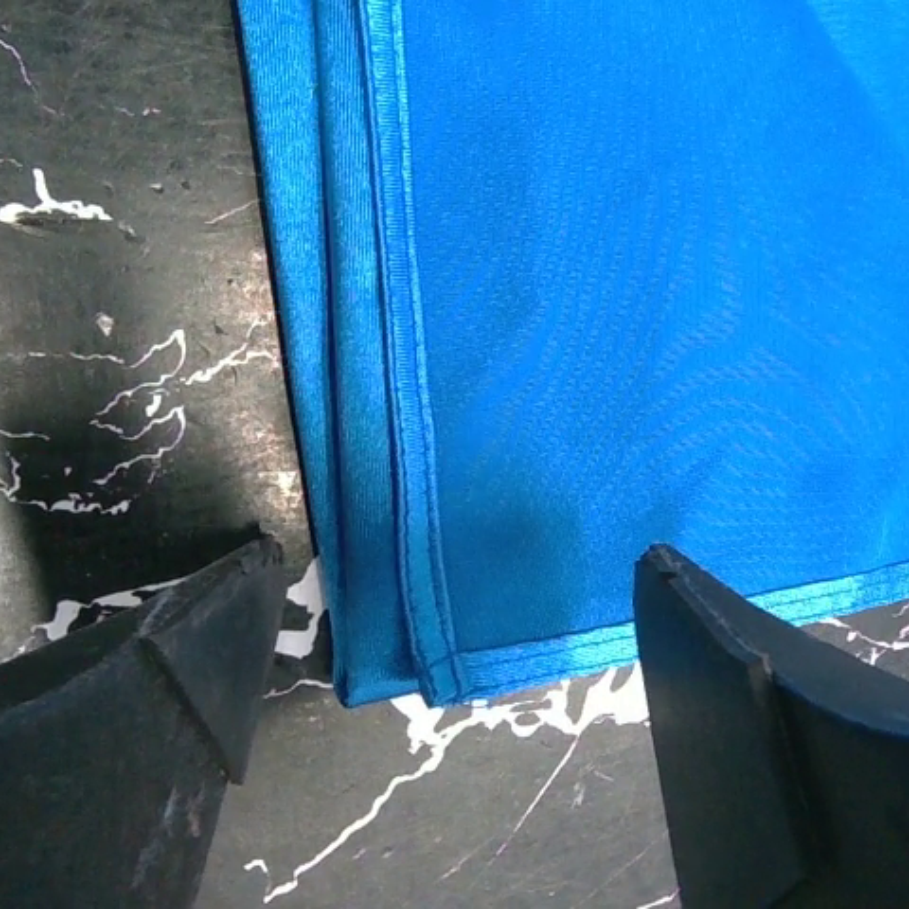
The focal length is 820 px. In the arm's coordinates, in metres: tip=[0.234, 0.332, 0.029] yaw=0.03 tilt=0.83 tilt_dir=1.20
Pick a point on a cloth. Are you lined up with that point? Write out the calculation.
Cloth: at (741, 264)
Where the gripper would land if lowered vertically: (436, 551)
Offset right in the picture: about 0.074 m
Offset up in the picture: about 0.057 m
Picture right, in the arm's axes = (cos(yaw), sin(yaw)) = (cos(0.03), sin(0.03)) = (1.000, 0.030)
Picture up, in the arm's axes = (-sin(yaw), cos(yaw)) = (-0.030, 1.000)
Move = offset right * picture right + offset up * picture up = 0.074 * (1.000, 0.030) + 0.057 * (-0.030, 1.000) = (0.072, 0.059) m
Goal = tip + move = (0.234, 0.332) + (0.072, 0.059) = (0.306, 0.391) m
Distance to move = sqrt(0.072^2 + 0.059^2) = 0.093 m
Lined up (within 0.02 m)? 0.093 >= 0.02, so no
